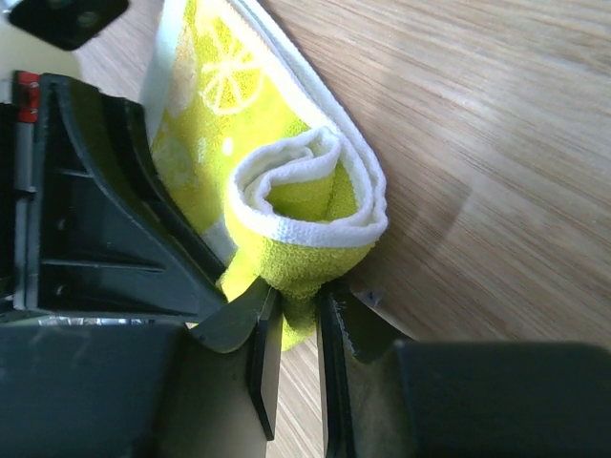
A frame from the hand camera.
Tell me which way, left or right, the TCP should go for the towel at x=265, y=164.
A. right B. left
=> B.
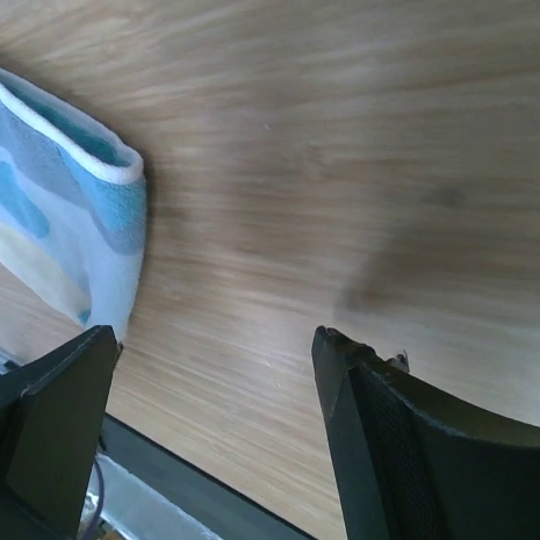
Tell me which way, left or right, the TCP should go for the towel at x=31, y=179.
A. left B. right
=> A.
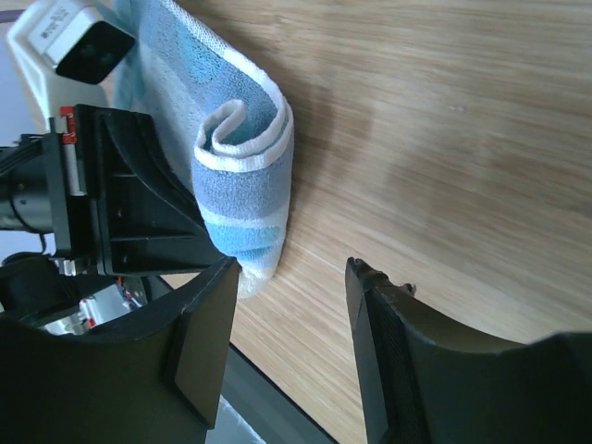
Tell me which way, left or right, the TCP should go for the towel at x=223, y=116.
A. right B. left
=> B.
